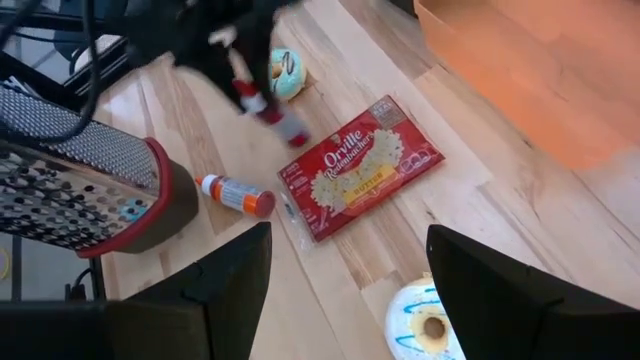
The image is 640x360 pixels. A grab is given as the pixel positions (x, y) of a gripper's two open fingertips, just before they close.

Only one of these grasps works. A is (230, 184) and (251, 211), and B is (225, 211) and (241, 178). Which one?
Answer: B

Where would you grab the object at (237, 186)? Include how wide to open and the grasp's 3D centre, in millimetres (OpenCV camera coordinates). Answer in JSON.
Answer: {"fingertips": [[231, 217], [248, 178]], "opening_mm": 53, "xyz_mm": [-101, 20, 412]}

